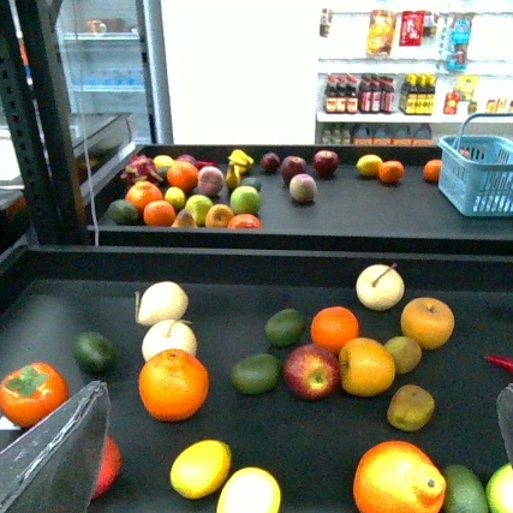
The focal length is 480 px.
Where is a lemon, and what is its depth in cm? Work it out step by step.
Position in the image: (250, 508)
Opposite edges: (216, 509), (279, 509)
Size in pixels = 279 - 216 = 63 px
Real size ~ 6.9 cm
Distance from the camera = focal length * real size / size in pixels = 480 * 6.9 / 63 = 52.6 cm
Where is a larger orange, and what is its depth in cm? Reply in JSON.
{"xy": [399, 487], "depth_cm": 50.2}
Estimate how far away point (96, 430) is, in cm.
9.4
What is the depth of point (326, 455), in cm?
62.2
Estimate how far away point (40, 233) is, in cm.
100.6
